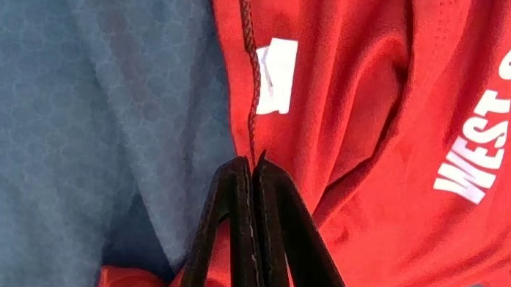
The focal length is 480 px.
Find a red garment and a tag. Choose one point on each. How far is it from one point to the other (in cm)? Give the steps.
Red garment: at (466, 139), depth ~ 22.0 cm
Tag: at (274, 55), depth ~ 16.6 cm
Offset in the image plane ~ 10.0 cm
Depth offset = 22.0 - 16.6 = 5.4 cm
Straight-line distance = sqrt(offset in the image plane**2 + depth offset**2) = sqrt(10.0**2 + 5.4**2) = 11.4 cm
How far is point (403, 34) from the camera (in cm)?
17.0
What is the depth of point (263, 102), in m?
0.175
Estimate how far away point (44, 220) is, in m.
0.204
